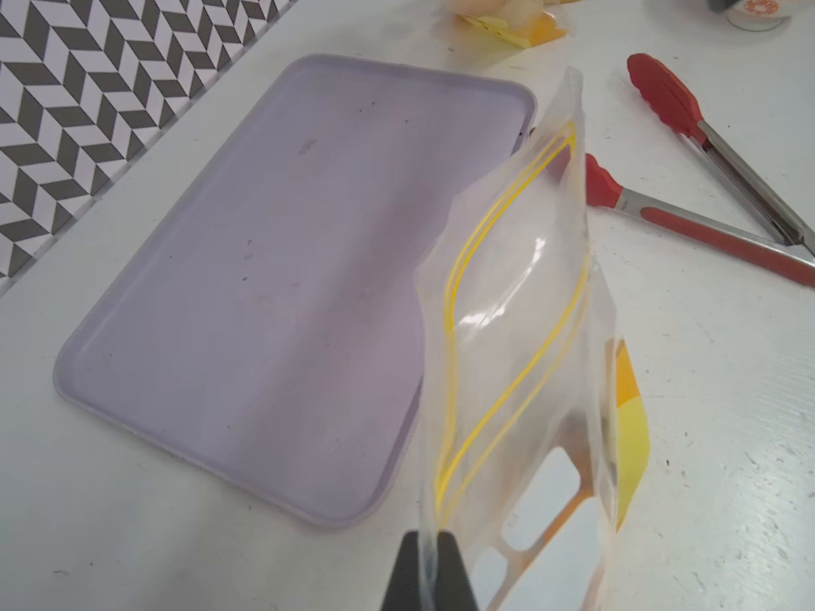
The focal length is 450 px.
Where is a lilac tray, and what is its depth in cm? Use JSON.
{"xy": [245, 351], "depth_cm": 32.5}
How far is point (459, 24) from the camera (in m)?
0.50
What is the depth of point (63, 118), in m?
0.43
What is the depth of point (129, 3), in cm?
45.8
